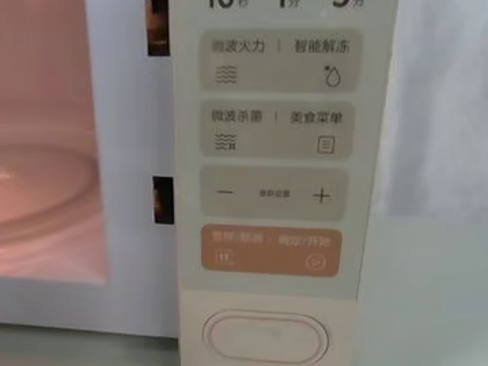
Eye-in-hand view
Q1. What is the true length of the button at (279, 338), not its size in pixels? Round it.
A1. 6 cm

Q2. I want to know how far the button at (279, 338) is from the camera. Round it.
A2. 24 cm

